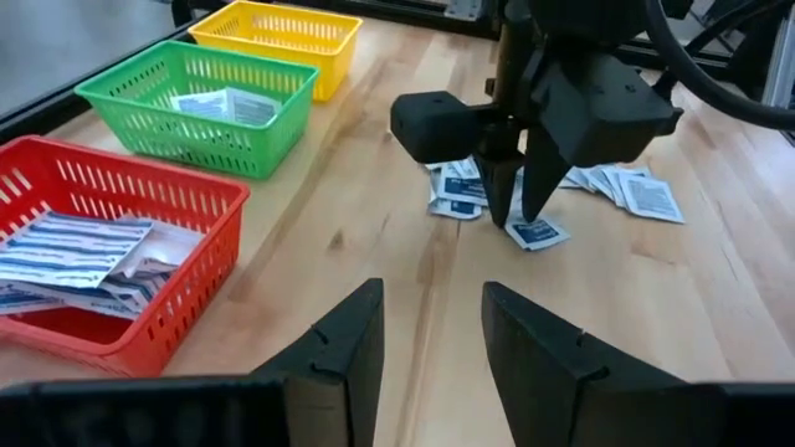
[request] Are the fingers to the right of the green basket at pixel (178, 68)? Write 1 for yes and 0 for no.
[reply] 1
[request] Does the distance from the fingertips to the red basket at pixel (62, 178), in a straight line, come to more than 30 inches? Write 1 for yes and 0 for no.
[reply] 0
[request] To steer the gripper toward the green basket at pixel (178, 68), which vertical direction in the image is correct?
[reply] Up.
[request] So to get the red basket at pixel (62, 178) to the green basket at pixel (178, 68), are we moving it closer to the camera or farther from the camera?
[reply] Farther.
